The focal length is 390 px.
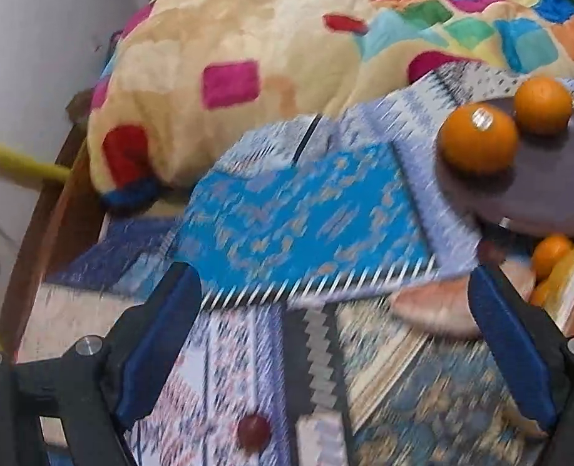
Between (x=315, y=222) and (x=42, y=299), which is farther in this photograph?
(x=42, y=299)

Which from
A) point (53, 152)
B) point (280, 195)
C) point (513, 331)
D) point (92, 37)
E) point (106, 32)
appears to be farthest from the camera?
point (106, 32)

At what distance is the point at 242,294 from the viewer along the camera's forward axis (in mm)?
288

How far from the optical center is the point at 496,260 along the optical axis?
0.239m

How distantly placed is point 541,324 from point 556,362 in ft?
0.046

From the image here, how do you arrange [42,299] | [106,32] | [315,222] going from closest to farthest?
[315,222], [42,299], [106,32]

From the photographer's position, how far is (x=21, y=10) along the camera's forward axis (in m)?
1.053

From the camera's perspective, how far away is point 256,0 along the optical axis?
69.8 cm

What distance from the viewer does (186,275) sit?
0.108m

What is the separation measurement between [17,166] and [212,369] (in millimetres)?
1219

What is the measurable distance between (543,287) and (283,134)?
0.351 meters

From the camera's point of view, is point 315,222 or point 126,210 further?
point 126,210

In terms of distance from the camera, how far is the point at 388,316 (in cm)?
25.0

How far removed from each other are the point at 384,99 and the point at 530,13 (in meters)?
0.417

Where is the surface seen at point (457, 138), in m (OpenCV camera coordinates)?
(0.133, -0.071, 0.273)

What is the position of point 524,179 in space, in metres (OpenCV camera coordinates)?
(0.204, -0.039, 0.284)

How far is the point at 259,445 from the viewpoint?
0.210 meters

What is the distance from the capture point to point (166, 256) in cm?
54.8

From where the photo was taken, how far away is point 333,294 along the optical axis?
0.890 feet

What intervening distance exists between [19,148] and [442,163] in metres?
1.383

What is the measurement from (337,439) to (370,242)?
15.1 centimetres

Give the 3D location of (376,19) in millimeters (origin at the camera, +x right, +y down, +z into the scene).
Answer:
(145, -354, 558)

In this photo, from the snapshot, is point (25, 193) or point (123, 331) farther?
point (25, 193)
